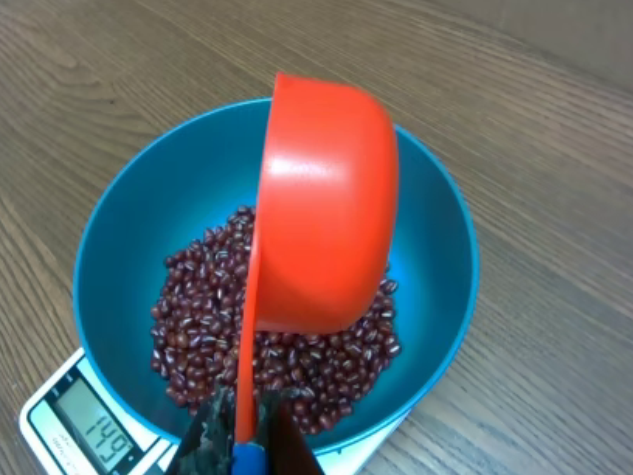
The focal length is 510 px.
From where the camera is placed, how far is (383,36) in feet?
1.40

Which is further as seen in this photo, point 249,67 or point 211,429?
point 249,67

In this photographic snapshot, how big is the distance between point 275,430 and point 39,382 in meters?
0.27

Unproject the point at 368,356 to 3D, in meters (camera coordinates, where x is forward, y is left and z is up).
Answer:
(0.234, -0.023, -0.054)

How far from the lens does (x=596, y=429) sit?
26.7cm

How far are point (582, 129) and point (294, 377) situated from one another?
275 millimetres

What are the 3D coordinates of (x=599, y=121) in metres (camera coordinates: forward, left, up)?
(0.369, -0.192, 0.079)

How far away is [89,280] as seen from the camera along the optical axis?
0.21m

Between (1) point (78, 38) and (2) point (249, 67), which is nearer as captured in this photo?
(2) point (249, 67)

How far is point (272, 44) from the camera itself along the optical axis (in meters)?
0.43

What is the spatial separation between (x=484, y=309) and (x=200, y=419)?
0.25 meters

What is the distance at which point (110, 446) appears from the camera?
0.25m

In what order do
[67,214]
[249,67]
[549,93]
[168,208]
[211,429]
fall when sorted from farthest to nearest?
1. [249,67]
2. [549,93]
3. [67,214]
4. [168,208]
5. [211,429]

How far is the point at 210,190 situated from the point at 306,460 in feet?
0.72

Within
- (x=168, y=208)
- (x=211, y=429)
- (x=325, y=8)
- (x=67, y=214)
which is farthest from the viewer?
(x=325, y=8)

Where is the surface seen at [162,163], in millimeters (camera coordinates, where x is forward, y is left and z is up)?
(246, 78, 37)

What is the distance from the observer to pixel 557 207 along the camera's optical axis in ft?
1.10

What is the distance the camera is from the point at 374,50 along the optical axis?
420 mm

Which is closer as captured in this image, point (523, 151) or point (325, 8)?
point (523, 151)

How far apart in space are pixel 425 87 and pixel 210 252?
0.22 m

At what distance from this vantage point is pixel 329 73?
40.7 centimetres

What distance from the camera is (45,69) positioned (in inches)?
16.98

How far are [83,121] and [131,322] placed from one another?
0.24 m
